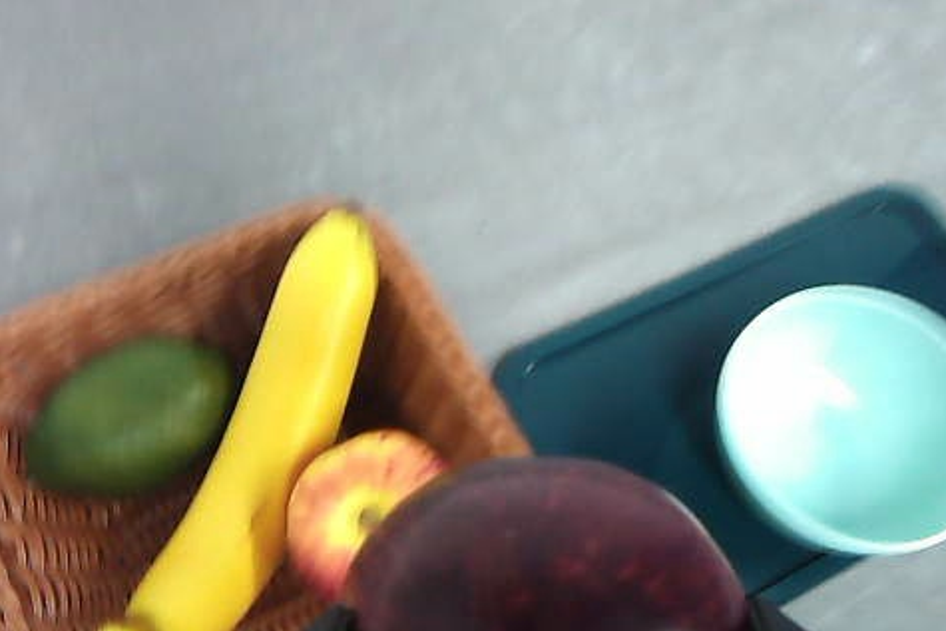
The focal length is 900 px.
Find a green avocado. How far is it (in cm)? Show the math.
Pixel: (124, 424)
Edges: (91, 361), (169, 479)
Apparent size = sqrt((169 - 91)**2 + (479 - 361)**2) = 141 px
Physical size ~ 5.5 cm
Distance = focal length * physical size / apparent size = 900 * 5.5 / 141 = 35.1 cm
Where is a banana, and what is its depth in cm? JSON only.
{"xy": [204, 580], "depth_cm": 32.7}
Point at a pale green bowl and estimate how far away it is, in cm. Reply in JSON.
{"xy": [859, 409], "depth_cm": 44.3}
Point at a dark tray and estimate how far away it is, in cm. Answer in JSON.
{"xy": [614, 389], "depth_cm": 44.3}
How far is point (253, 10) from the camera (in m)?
0.514
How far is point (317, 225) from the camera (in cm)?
37.7
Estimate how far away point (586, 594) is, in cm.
10.6
